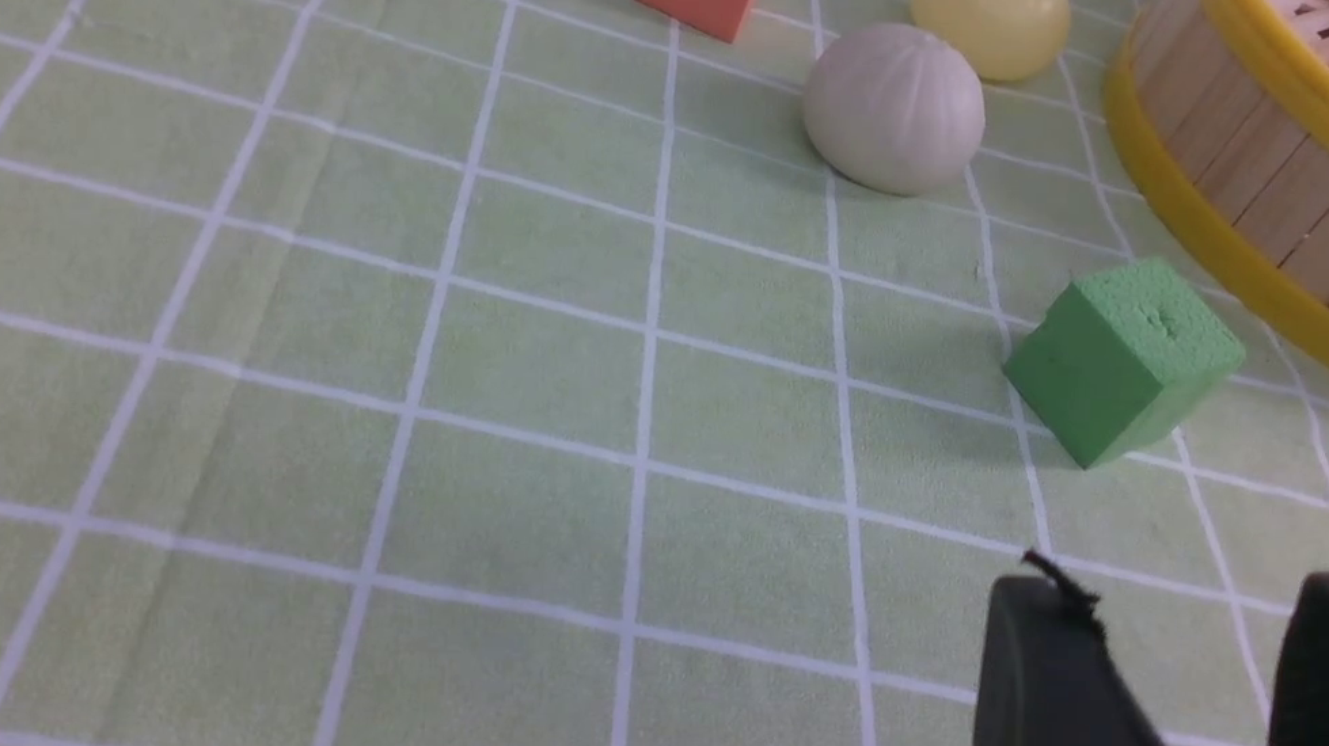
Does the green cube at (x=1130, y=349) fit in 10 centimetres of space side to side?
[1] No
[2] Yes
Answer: 2
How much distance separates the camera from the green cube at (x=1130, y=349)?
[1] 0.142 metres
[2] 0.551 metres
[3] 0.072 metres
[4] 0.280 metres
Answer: 4
